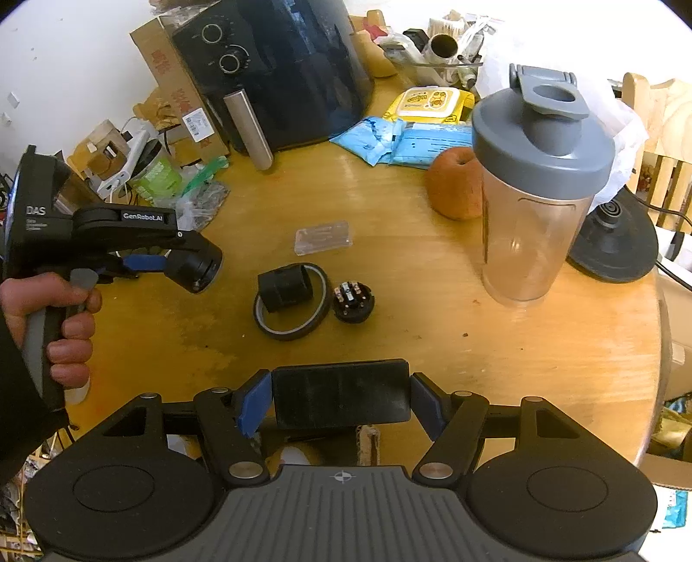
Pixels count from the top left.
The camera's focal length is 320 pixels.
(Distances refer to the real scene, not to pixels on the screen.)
From the point at 156,239 to the point at 313,346 it is 17.7 cm.
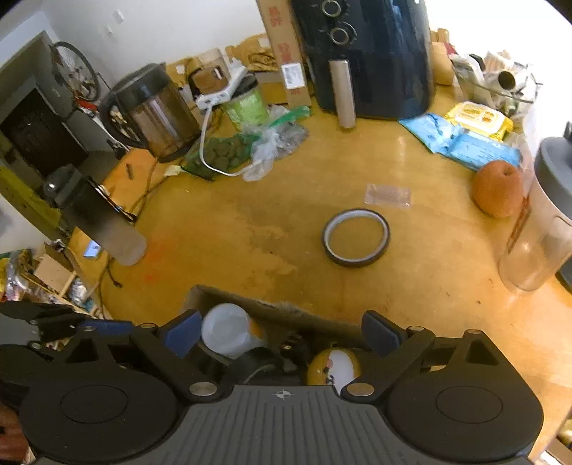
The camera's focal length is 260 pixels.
From the point at 381,133 to the point at 262,125 it is 25.6 cm.
